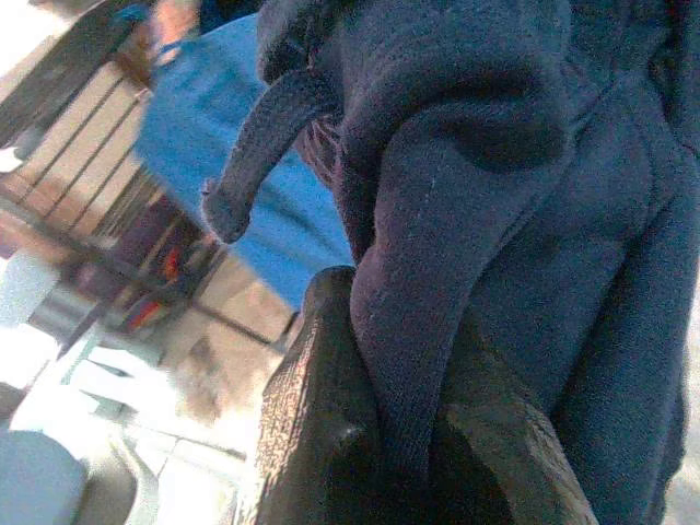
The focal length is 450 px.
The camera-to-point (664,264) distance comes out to ten centimetres.
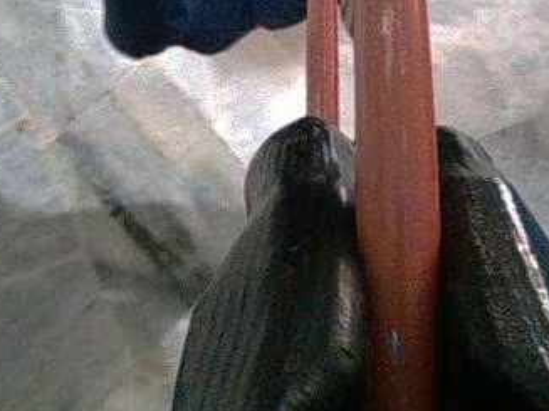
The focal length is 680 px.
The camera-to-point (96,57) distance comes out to eighty-four centimetres.
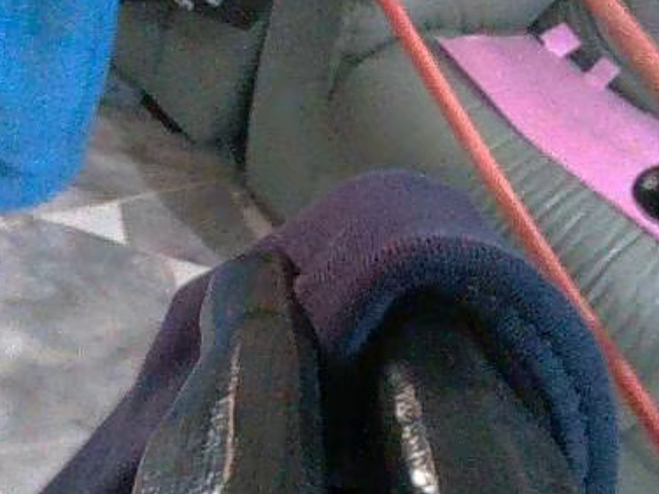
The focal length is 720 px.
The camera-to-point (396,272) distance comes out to seven centimetres.
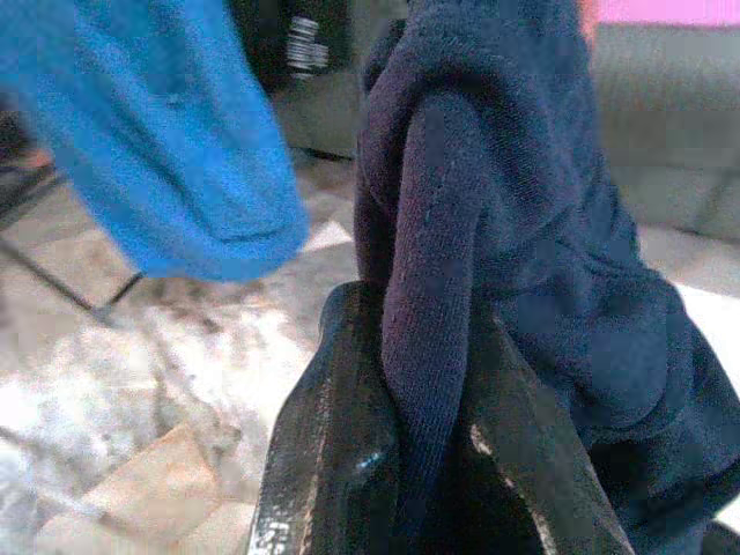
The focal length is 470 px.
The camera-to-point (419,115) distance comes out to seven centimetres.
